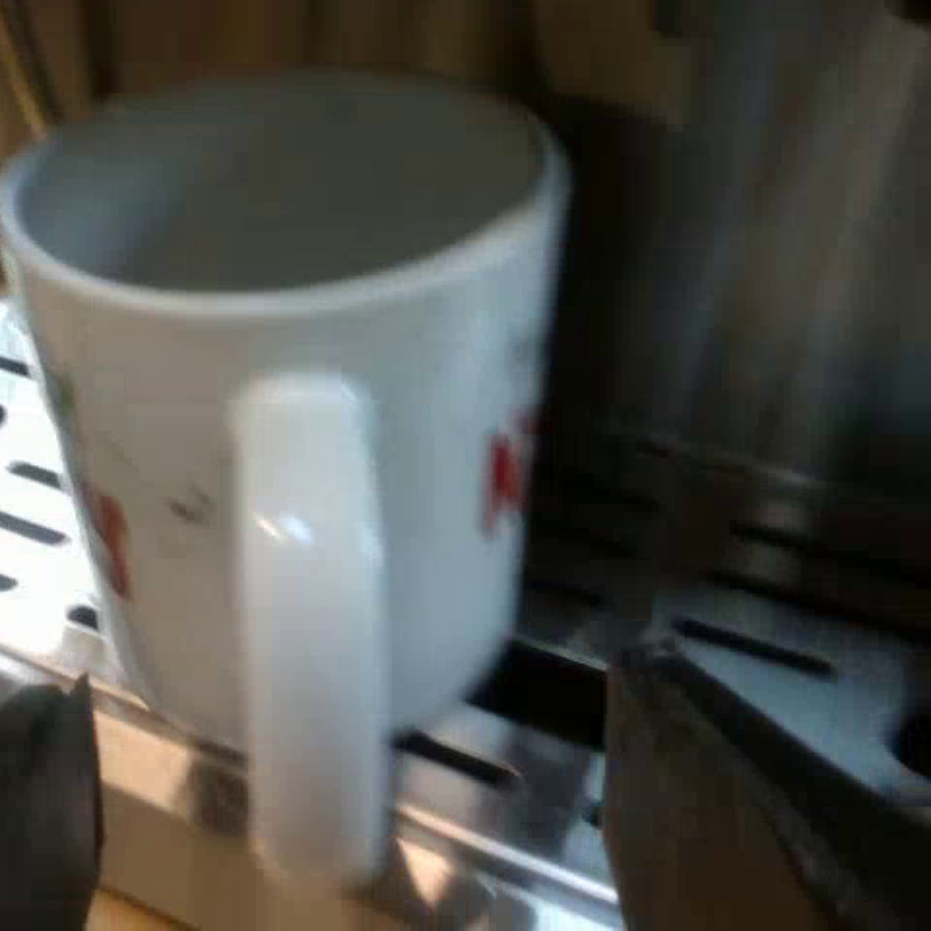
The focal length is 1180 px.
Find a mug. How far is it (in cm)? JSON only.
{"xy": [307, 544], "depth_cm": 14.1}
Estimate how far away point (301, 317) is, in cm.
15.2
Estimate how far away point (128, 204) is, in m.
0.21
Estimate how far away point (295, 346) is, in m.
0.15
